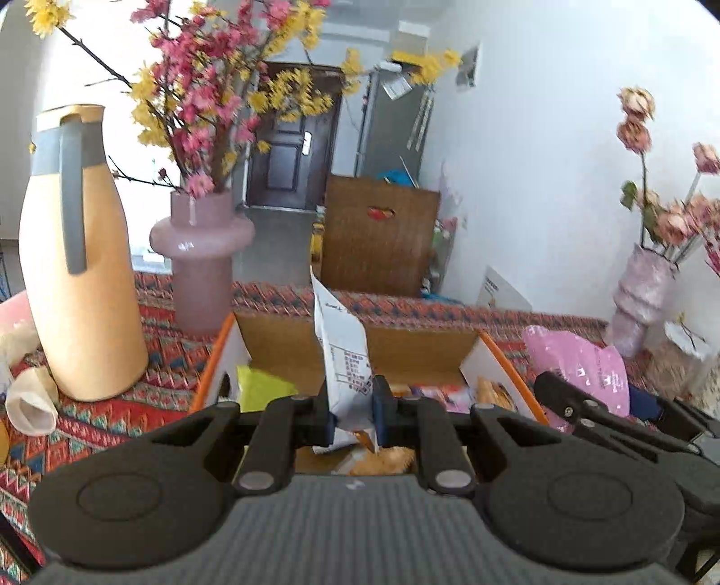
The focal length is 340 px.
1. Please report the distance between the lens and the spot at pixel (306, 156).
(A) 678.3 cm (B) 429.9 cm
(B) 429.9 cm
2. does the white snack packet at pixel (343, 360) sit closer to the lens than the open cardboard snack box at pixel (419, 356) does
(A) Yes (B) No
(A) Yes
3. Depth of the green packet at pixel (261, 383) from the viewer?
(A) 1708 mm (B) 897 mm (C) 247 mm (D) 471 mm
(C) 247 mm
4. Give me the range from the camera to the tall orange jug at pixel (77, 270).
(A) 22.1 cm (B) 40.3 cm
(A) 22.1 cm
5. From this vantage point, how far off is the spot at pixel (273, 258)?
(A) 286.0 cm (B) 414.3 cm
(A) 286.0 cm
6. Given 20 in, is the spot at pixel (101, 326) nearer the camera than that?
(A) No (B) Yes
(B) Yes
